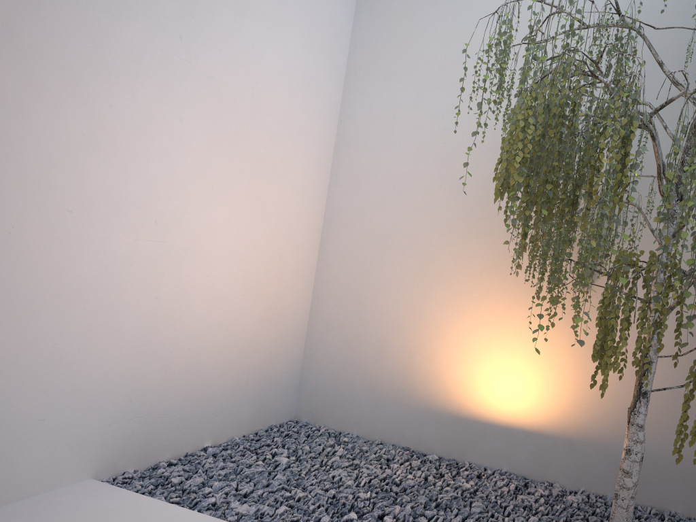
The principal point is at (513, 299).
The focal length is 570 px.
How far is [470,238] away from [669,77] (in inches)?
60.2

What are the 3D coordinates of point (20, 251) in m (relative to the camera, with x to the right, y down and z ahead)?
(-1.89, -0.19, 2.20)

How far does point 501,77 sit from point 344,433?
2549mm

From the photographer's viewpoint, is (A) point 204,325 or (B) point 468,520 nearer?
(B) point 468,520

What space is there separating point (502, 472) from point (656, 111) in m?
2.31

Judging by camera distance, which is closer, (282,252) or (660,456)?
(660,456)

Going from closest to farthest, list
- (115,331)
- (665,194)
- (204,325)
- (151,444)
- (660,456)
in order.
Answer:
(665,194), (115,331), (151,444), (204,325), (660,456)

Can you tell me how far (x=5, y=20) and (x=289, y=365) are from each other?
241 cm

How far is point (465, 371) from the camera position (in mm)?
3717

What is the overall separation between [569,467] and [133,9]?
3242 mm

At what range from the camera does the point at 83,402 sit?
2.55m

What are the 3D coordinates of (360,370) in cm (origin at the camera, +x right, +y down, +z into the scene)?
(-101, 49, 393)

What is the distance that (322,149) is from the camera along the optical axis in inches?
152

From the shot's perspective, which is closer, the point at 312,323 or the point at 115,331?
the point at 115,331

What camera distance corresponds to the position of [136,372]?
9.14 feet

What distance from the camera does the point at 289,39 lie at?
3390 millimetres

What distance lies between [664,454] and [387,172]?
2.56 metres

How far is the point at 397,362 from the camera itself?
3.85 metres

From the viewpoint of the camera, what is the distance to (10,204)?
7.03 ft

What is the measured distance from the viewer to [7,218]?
7.03ft

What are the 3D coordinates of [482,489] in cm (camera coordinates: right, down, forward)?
(-13, 109, 329)

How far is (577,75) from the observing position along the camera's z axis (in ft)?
6.85

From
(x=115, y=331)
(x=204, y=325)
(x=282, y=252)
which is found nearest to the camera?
(x=115, y=331)
